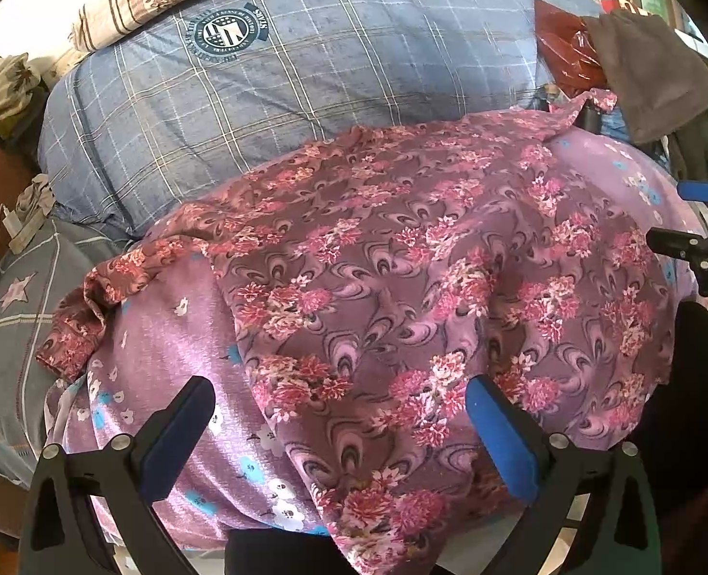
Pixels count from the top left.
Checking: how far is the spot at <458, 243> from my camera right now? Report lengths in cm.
22.7 cm
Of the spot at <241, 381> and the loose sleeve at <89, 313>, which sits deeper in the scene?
the loose sleeve at <89, 313>
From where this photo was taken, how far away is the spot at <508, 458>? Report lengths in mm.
67 mm
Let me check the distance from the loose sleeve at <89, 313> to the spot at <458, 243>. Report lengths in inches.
17.7 in
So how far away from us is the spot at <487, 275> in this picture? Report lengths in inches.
7.9 in
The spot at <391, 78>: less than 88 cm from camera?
yes
